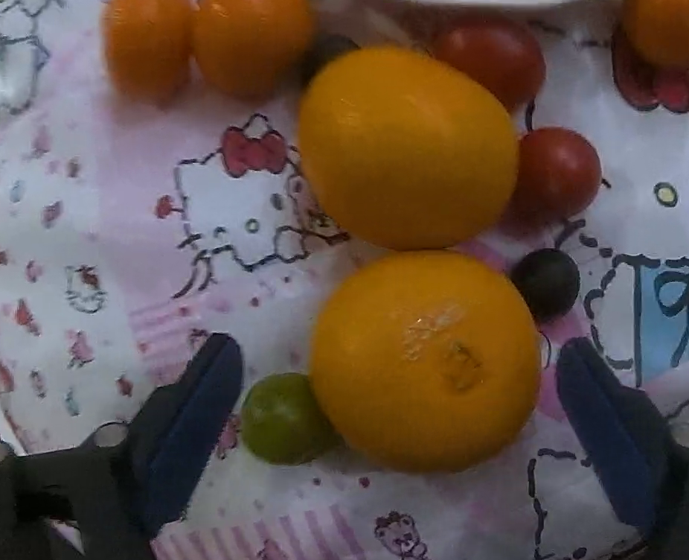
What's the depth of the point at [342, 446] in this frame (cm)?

approx. 14.5 centimeters

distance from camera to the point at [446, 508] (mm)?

approx. 137 millimeters

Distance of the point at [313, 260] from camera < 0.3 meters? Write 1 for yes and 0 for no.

1

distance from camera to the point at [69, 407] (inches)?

approx. 5.9 inches

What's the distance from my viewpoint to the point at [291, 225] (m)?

approx. 0.150 meters

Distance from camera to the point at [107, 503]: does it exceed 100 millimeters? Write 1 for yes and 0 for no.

0

